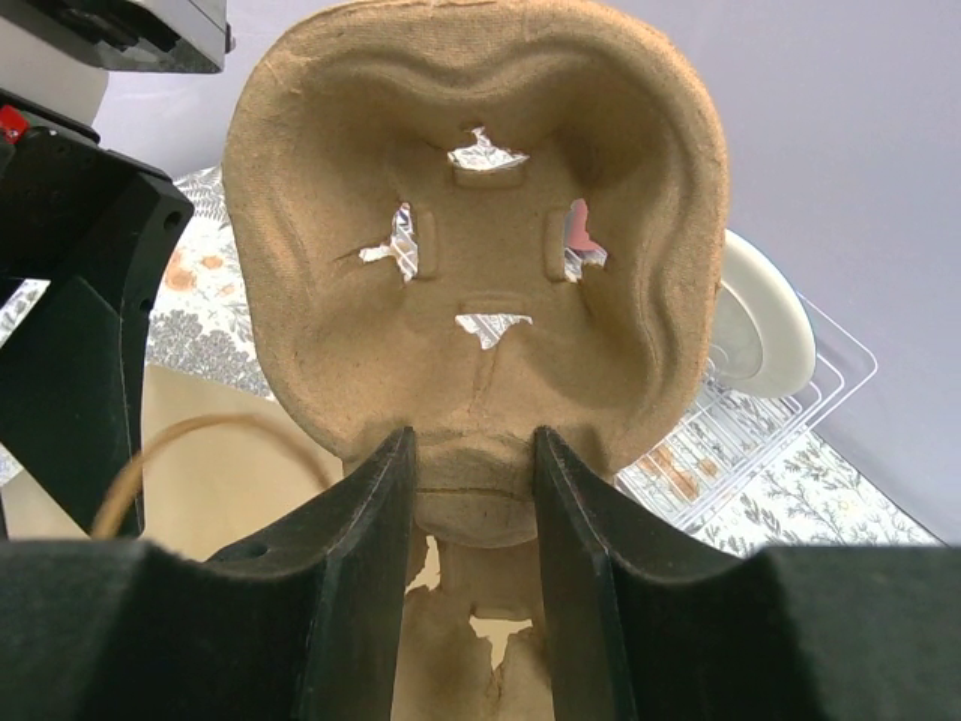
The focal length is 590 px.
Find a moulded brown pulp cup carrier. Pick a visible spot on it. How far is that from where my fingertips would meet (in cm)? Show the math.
Where the fingertips would meet: pixel (475, 443), depth ≈ 14.9 cm
Moulded brown pulp cup carrier: pixel (355, 105), depth ≈ 12.6 cm
Ahead = object depth − fingertip depth = 12.6 − 14.9 = -2.3 cm
Right of the fingertips ≈ -2.6 cm
Down from the fingertips ≈ -7.5 cm
Straight-line distance = √(ahead² + right² + down²) = √((-2.3)² + (-2.6)² + (-7.5)²) = 8.3 cm
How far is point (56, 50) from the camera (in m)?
0.15
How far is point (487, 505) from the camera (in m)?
0.15
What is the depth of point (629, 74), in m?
0.11
